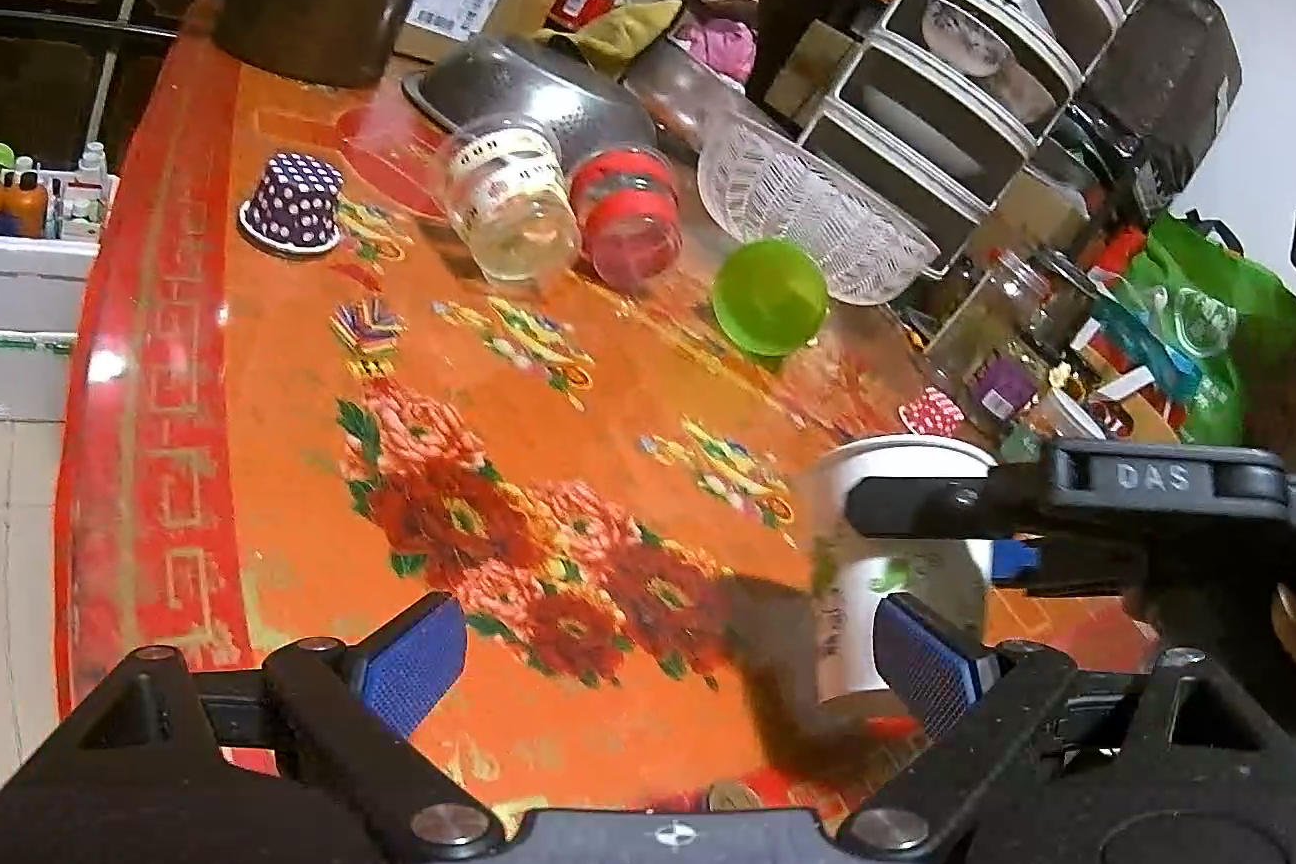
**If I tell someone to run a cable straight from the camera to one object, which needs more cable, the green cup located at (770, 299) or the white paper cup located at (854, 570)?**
the green cup

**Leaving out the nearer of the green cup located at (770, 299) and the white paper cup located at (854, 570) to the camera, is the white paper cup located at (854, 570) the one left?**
no

